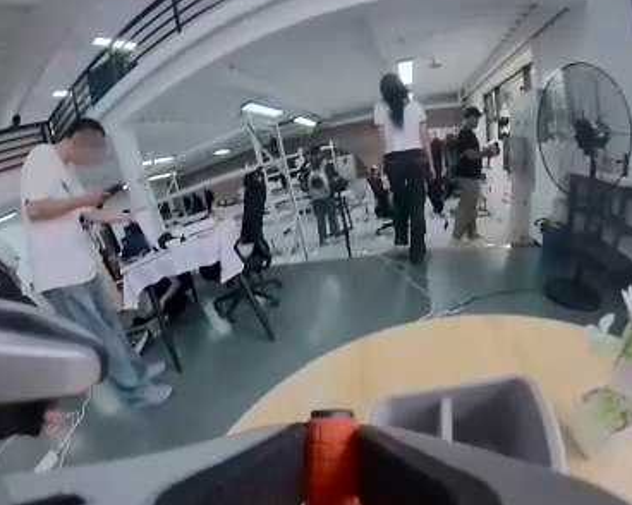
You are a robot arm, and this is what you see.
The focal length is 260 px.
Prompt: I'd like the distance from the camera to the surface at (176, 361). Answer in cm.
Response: Approx. 152.8 cm

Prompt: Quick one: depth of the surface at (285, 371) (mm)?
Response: Approx. 1344 mm

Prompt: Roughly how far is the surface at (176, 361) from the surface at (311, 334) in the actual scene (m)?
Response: Approx. 0.935 m

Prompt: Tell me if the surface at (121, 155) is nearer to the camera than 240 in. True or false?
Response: True

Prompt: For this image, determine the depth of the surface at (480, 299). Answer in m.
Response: Approx. 1.524 m

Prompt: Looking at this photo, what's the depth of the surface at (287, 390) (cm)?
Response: Approx. 30.2 cm

